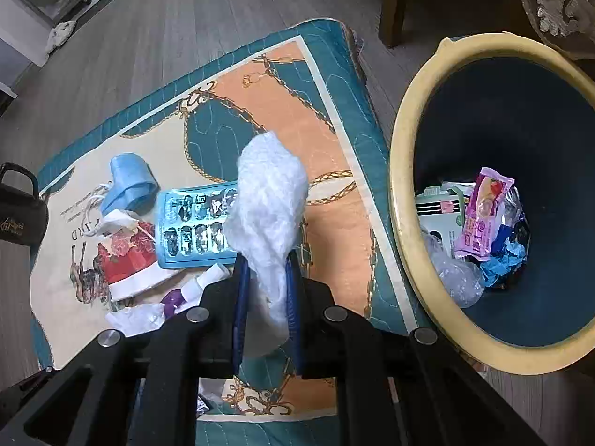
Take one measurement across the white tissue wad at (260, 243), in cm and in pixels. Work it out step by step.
True size ≈ 2.7 cm
Endpoints: (226, 239), (291, 248)
Size in the image = sqrt((291 - 226)^2 + (248 - 239)^2) = 66 px
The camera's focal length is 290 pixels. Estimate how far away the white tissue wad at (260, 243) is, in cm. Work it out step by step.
Distance = focal length * true size / size in the image = 290 * 2.7 / 66 = 11.9 cm
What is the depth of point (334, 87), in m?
0.233
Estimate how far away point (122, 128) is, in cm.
32.4
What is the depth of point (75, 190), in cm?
33.0
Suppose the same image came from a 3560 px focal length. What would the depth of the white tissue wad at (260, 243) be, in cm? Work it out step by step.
Distance = focal length * true size / size in the image = 3560 * 2.7 / 66 = 145.6 cm
